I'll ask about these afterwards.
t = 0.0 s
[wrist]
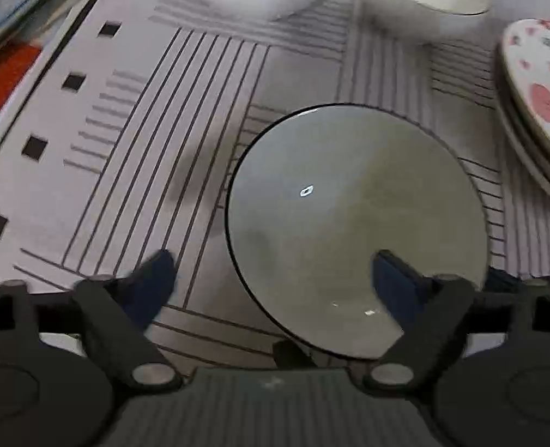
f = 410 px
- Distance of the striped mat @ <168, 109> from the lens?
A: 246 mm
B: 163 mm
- A
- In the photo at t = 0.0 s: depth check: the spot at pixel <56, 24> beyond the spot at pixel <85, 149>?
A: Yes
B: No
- A
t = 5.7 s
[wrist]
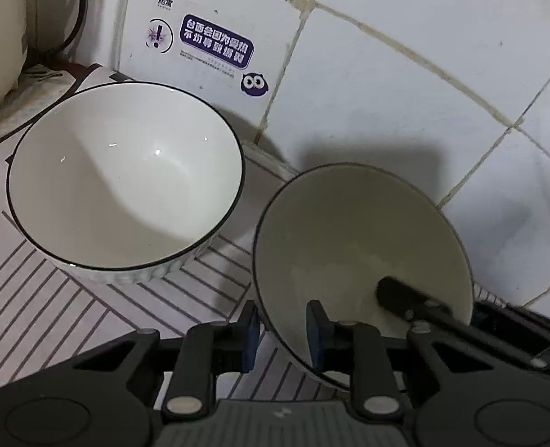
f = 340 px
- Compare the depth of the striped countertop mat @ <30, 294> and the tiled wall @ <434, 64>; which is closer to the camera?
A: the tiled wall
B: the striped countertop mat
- B
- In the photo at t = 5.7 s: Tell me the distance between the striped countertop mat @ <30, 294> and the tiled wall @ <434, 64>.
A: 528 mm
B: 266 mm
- B
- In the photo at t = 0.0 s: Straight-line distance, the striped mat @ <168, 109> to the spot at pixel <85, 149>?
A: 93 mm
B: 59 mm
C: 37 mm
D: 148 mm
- B
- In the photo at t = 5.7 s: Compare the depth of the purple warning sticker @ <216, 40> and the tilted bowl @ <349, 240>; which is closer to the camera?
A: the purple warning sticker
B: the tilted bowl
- B
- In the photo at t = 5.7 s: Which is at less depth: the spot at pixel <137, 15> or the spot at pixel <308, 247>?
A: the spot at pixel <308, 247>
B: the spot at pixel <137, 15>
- A
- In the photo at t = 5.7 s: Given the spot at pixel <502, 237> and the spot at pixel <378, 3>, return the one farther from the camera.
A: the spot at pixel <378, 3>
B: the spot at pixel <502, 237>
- B
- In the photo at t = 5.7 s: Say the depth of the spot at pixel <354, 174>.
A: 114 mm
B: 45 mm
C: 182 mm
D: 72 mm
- C
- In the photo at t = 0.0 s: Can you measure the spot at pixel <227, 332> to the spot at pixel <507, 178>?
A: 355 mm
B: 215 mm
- B
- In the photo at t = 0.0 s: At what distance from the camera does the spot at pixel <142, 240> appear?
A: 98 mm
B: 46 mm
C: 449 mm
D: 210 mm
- D
